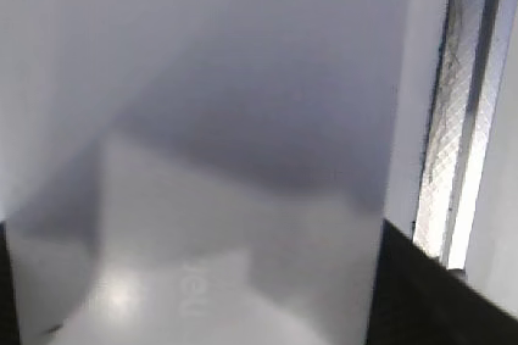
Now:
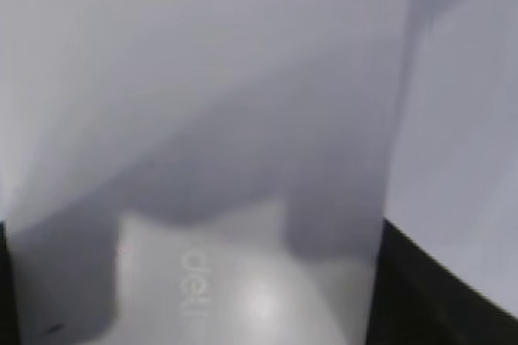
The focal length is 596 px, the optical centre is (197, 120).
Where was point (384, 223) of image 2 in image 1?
on the gripper
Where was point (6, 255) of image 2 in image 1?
on the gripper
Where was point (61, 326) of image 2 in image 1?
moved
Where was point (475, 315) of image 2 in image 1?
on the gripper
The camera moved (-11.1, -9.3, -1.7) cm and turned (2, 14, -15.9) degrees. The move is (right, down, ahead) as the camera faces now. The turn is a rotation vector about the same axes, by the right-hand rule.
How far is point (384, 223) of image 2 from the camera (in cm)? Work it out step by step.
Match in image 1: it moves with the camera, so can't triangulate
Estimated depth ~ 10.7 cm
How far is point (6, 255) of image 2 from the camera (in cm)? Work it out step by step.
Match in image 1: it moves with the camera, so can't triangulate
Estimated depth ~ 9.8 cm
